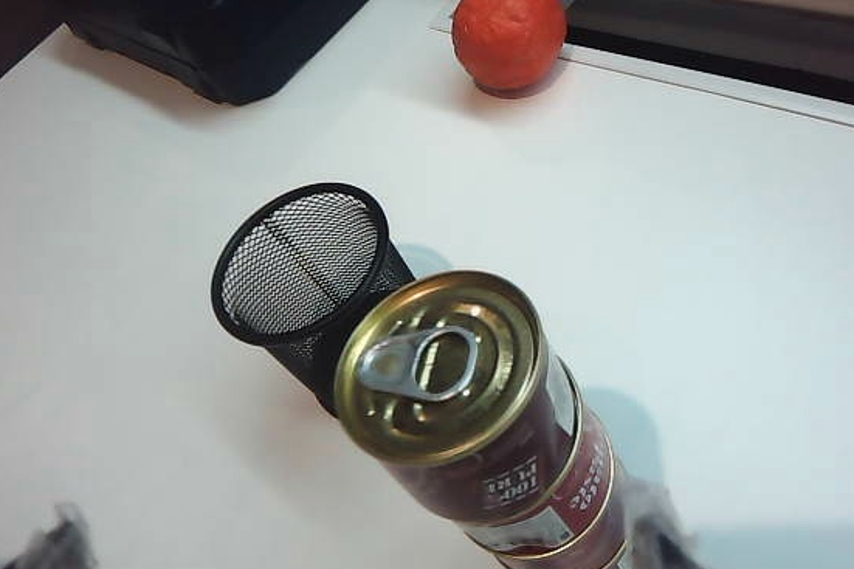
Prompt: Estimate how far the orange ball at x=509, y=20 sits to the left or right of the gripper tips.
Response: Approximately 5.4 cm right.

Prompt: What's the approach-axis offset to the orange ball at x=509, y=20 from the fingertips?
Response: About 38.5 cm along the axis.

